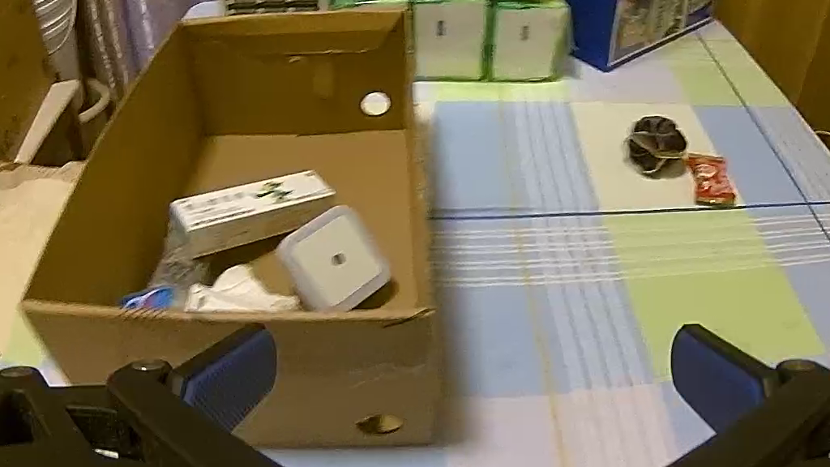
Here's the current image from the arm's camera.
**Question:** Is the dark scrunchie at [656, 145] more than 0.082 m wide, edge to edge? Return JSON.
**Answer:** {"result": false}

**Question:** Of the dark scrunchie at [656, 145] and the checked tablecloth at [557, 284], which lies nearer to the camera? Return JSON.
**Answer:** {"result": "checked tablecloth"}

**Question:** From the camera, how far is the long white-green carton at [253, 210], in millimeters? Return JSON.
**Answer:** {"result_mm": 442}

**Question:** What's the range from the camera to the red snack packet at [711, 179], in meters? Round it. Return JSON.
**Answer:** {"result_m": 0.56}

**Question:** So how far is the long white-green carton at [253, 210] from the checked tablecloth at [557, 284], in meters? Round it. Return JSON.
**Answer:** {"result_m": 0.24}

